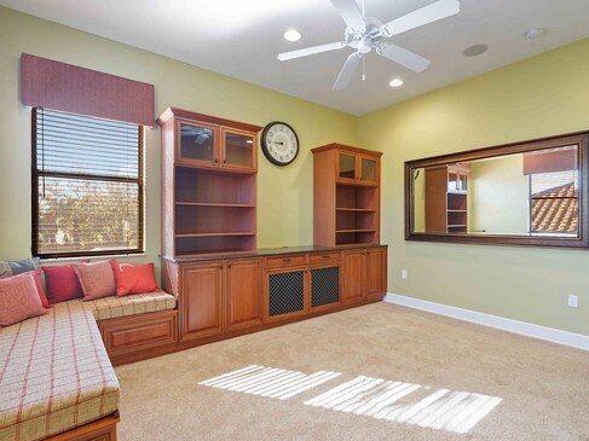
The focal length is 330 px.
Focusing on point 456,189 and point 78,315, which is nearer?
point 78,315

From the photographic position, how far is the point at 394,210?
490 cm

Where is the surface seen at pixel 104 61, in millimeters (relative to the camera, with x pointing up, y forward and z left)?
(1585, 3319, 1871)

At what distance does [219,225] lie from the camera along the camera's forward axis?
13.4ft

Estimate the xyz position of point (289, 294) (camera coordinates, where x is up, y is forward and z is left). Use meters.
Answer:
(-0.89, 3.97, 0.04)

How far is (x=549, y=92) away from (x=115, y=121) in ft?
14.8

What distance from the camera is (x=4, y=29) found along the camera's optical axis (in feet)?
9.47

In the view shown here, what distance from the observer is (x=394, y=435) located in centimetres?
189

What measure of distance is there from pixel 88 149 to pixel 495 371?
4173 millimetres

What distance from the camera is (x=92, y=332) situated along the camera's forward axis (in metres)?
2.20

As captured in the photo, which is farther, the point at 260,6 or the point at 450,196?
the point at 450,196

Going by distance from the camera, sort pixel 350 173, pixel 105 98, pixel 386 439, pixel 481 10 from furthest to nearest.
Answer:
1. pixel 350 173
2. pixel 105 98
3. pixel 481 10
4. pixel 386 439

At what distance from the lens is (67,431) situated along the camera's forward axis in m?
1.41

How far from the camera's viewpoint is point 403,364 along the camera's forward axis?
2797mm

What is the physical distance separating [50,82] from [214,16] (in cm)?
159

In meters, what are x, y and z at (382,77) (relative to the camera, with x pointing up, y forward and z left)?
(1.78, 4.02, -1.12)

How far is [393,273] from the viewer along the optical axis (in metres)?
4.91

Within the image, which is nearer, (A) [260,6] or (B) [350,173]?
(A) [260,6]

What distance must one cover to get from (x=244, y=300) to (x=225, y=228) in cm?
97

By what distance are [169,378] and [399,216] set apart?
3.60 m

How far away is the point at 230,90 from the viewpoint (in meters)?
4.17

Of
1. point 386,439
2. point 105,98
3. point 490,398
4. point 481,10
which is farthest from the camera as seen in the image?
point 105,98

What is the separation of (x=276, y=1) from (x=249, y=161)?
1.69 metres
